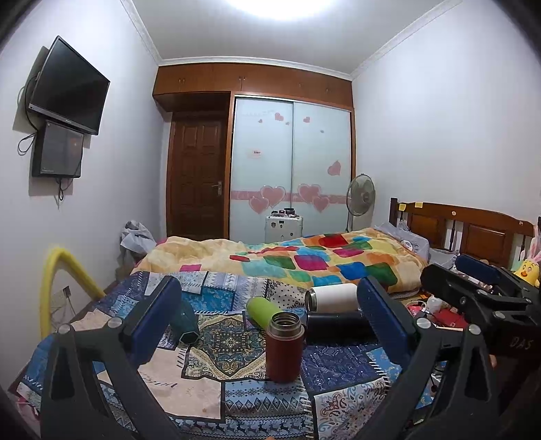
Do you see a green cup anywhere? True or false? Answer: true
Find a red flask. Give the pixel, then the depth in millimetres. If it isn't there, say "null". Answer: column 284, row 346, 271 millimetres
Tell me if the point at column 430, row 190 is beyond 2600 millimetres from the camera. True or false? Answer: false
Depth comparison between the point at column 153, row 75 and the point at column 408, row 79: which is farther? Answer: point at column 153, row 75
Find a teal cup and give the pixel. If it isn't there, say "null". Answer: column 188, row 322
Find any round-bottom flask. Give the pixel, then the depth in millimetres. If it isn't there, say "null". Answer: null
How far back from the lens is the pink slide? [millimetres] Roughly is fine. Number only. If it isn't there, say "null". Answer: null
